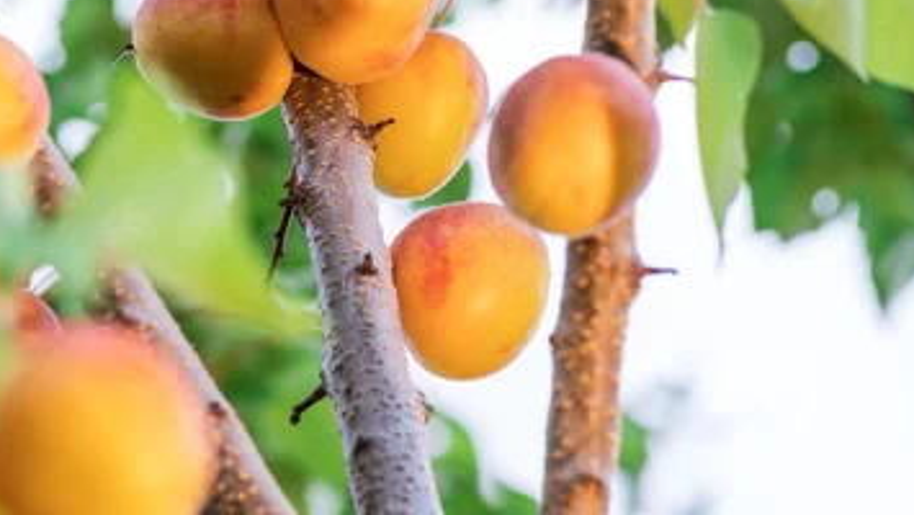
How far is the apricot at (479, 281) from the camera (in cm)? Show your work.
Edge pixels: (469, 201), (469, 381)
Physical span ~ 4.7 cm
Span in the image = 381 - 201 = 180 px
Focal length ~ 5050 px
Distance = focal length * physical span / span in the image = 5050 * 4.7 / 180 = 131.9 cm
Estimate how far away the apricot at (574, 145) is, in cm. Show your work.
Edge pixels: (574, 53), (574, 238)
Physical span ~ 4.6 cm
Span in the image = 238 - 53 = 185 px
Distance = focal length * physical span / span in the image = 5050 * 4.6 / 185 = 125.6 cm
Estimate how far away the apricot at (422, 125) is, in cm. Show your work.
Edge pixels: (428, 31), (428, 196)
Physical span ~ 4.4 cm
Span in the image = 196 - 31 = 165 px
Distance = focal length * physical span / span in the image = 5050 * 4.4 / 165 = 134.7 cm
